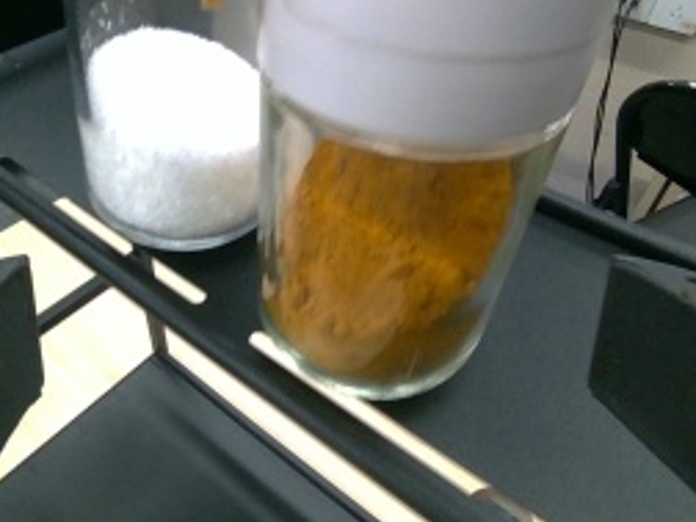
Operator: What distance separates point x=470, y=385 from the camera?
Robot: 19.0cm
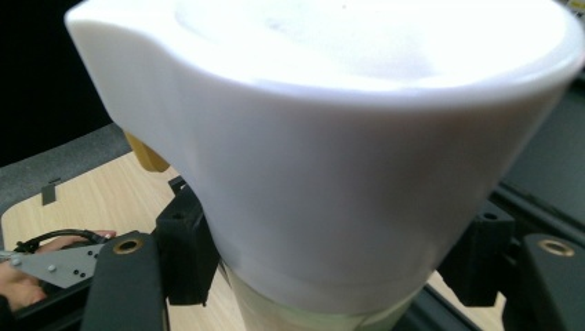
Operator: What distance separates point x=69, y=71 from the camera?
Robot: 118.5cm
